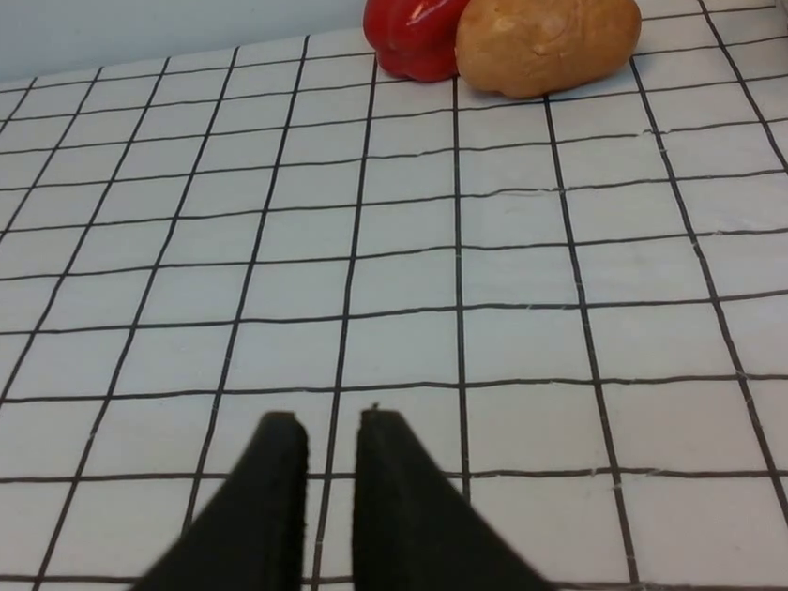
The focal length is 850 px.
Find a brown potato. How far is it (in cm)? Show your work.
Pixel: (553, 20)
Edges: (456, 43), (640, 16)
Apparent size = √((640 − 456)² + (43 − 16)²) = 186 px
Real size ≈ 8.9 cm
Depth = focal length × real size ÷ apparent size = 850 × 8.9 ÷ 186 = 40.7 cm
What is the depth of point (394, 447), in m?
0.10
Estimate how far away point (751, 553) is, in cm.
24.7
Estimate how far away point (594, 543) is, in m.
0.26
